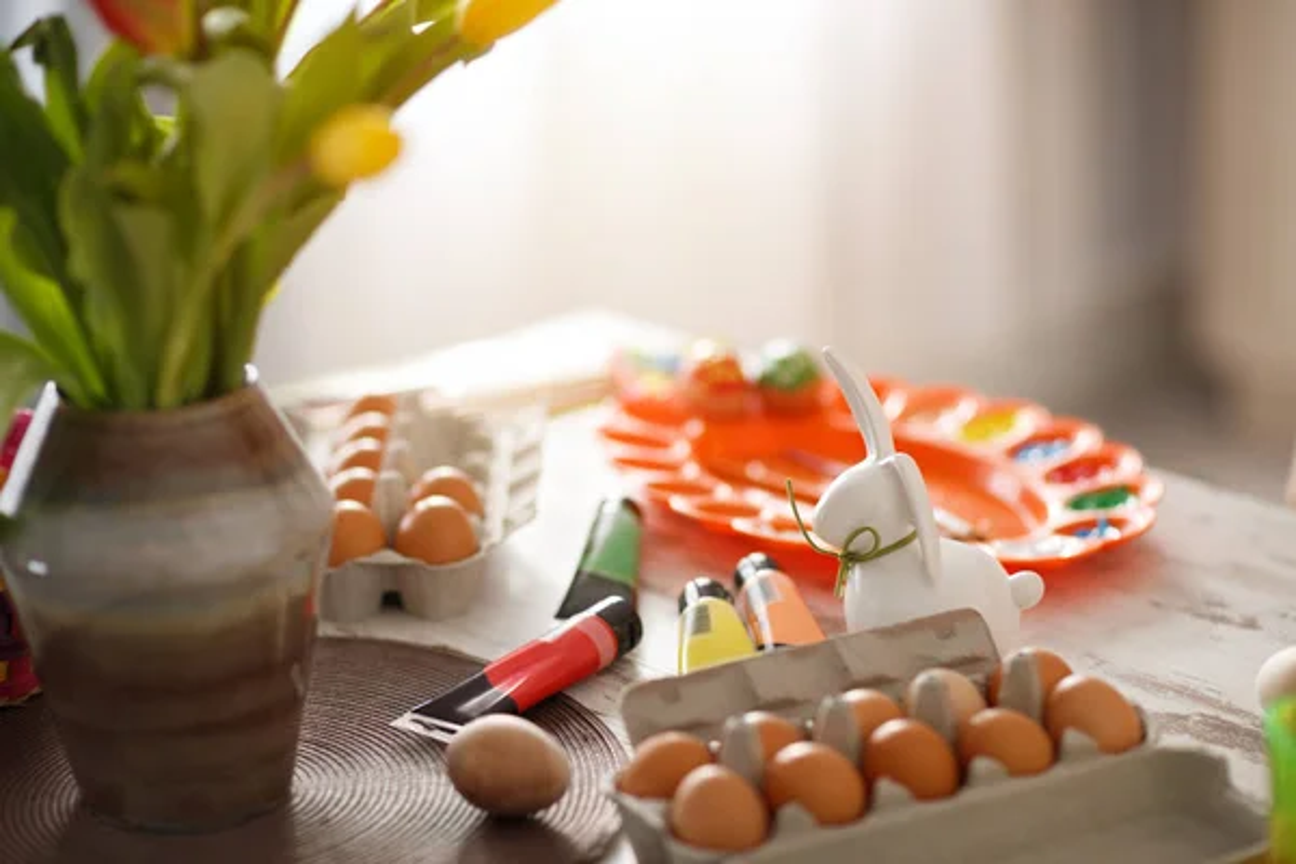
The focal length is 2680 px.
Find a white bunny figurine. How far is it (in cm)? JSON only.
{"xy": [906, 538], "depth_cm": 129.1}
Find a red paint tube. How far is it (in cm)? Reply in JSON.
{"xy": [534, 670], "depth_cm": 131.4}
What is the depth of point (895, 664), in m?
1.219
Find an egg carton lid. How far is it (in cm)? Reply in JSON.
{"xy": [811, 675], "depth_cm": 120.7}
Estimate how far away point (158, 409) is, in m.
1.149
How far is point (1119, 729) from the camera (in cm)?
114.8
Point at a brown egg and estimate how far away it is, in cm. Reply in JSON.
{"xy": [506, 765], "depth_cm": 118.7}
